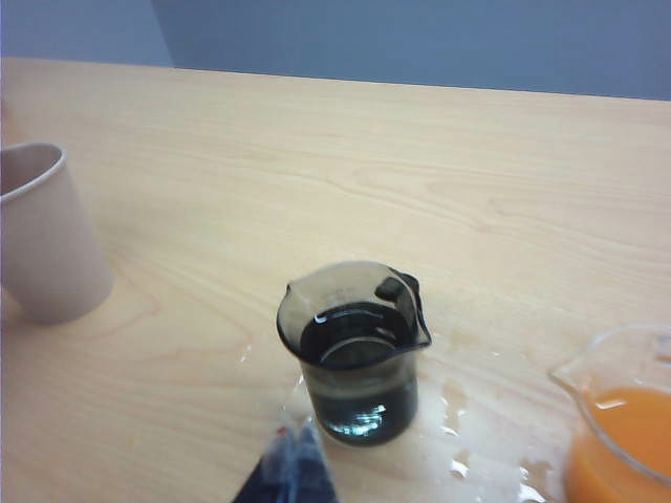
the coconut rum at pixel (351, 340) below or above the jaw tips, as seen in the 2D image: above
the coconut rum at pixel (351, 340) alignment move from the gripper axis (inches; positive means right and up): [0.5, -2.7]
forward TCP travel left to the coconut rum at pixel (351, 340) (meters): 0.103
